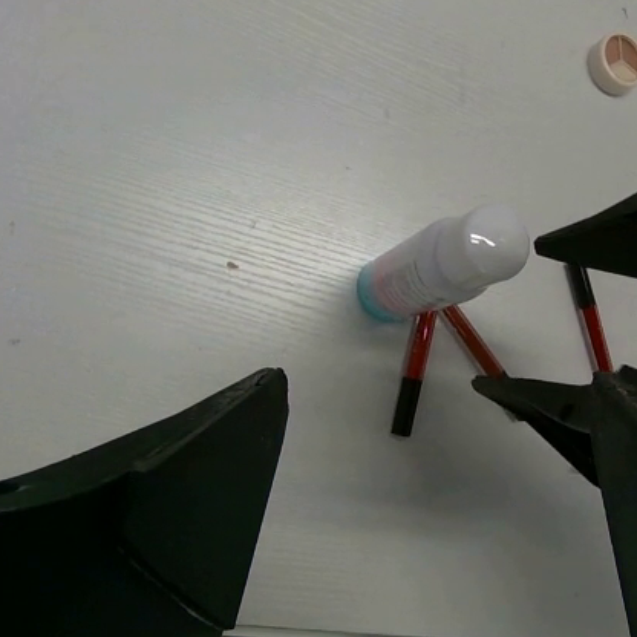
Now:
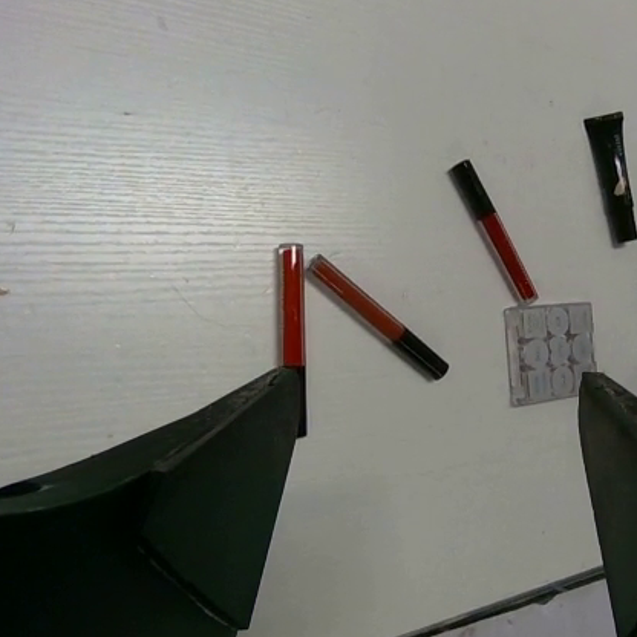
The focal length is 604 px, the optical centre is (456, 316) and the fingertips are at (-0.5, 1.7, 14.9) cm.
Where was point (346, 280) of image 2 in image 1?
[469, 325]
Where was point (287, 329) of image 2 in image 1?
[415, 349]
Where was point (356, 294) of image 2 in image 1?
[473, 337]
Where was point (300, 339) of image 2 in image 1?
[424, 359]
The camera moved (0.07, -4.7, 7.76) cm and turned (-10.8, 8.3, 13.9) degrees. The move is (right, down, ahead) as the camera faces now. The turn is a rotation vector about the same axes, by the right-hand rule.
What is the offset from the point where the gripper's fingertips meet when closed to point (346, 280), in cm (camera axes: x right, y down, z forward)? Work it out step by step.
Match in image 1: (469, 325)
Lens distortion: small
Corrected for the turn = (469, 325) rotated by (10.8, -8.3, -13.9) degrees = (369, 218)
Shift in y = 218 - 280 = -62 px
Pixels from centre = 218 - 316 = -98 px
Depth = (focal length · move down - pixels from centre · move ahead) / shift = (604 · (-4.7) - (-98) · 7.76) / (-62) = (-2838.8 - (-760.48)) / (-62) = -2078.32 / (-62) = 33.5 cm
Right of the camera = (x - centre x) · depth / focal length = (346 - 456) · 33.5 / 604 = -6.1 cm
Down from the camera = (y - centre y) · depth / focal length = (280 - 316) · 33.5 / 604 = -2.0 cm
Offset = (right, down, depth) - fingertips = (-6.1, -2.0, 33.5) - (-0.5, 1.7, 14.9) = (-5.6, -3.7, 18.6) cm
If I closed now, would that point be between the fingertips? no
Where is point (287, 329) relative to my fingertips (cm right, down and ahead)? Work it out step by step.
Match in image 1: (415, 349)
Lens distortion: small
Corrected for the turn = (415, 349) rotated by (10.8, -8.3, -13.9) degrees = (321, 255)
Shift in y = 255 - 329 = -74 px
Pixels from centre = 255 - 316 = -61 px
Depth = (focal length · move down - pixels from centre · move ahead) / shift = (604 · (-4.7) - (-61) · 7.76) / (-74) = (-2838.8 - (-473.36)) / (-74) = -2365.44 / (-74) = 32.0 cm
Right of the camera = (x - centre x) · depth / focal length = (287 - 456) · 32.0 / 604 = -9.0 cm
Down from the camera = (y - centre y) · depth / focal length = (329 - 316) · 32.0 / 604 = 0.7 cm
Offset = (right, down, depth) - fingertips = (-9.0, 0.7, 32.0) - (-0.5, 1.7, 14.9) = (-8.5, -1.0, 17.1) cm
If I closed now, would that point be between the fingertips? no
